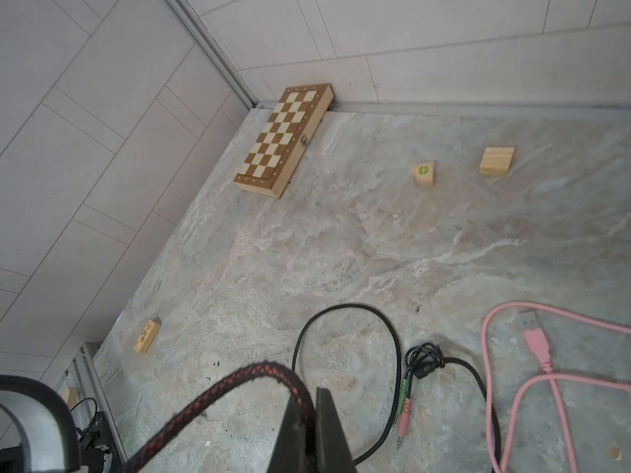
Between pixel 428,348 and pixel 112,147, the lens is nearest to pixel 428,348.
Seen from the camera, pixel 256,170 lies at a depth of 54.4 cm.
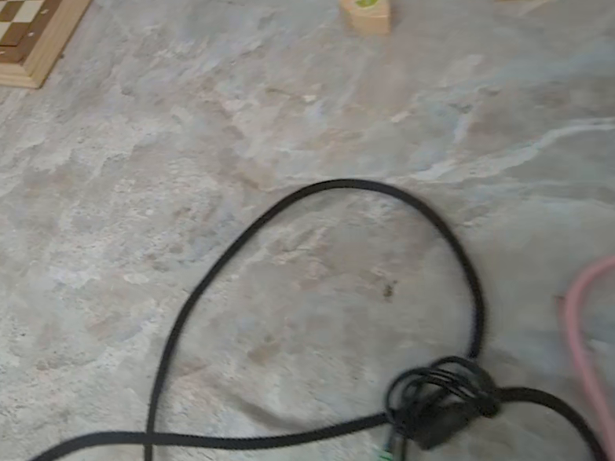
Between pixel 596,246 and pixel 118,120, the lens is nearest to pixel 596,246.
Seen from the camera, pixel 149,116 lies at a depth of 37.2 cm.
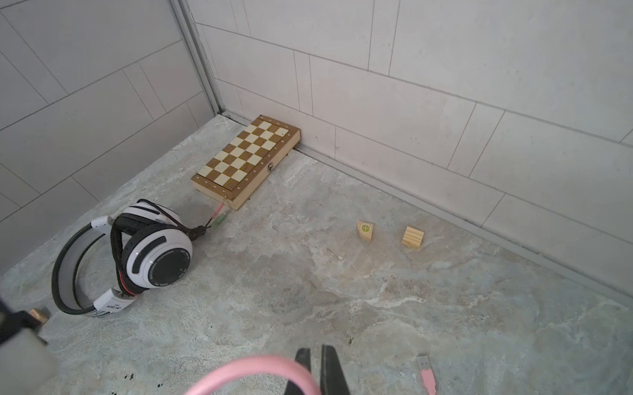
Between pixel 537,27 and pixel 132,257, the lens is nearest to pixel 537,27.
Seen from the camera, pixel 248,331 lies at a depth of 38.7 cm.
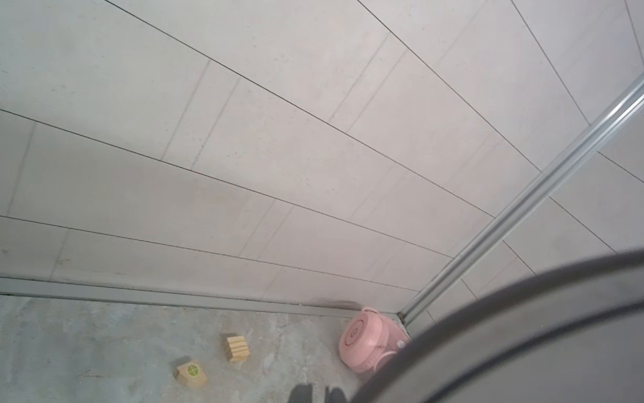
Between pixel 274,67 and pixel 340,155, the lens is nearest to pixel 274,67.
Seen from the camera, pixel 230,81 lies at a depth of 39.3 cm.
